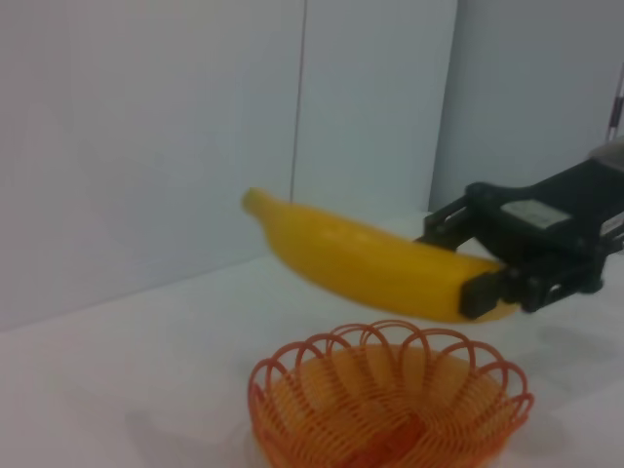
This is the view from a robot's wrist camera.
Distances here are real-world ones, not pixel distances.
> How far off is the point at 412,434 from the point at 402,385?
3.7 centimetres.
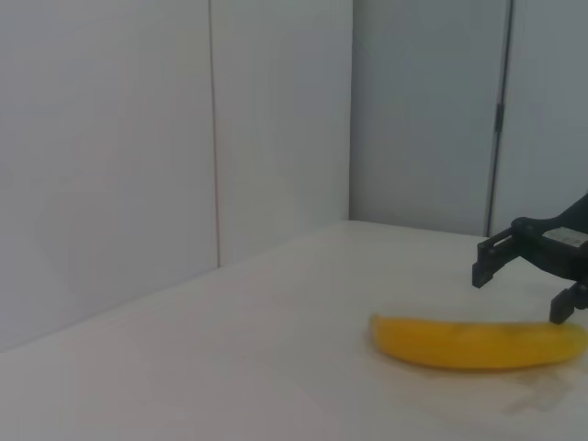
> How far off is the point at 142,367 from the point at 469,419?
25.0 centimetres.
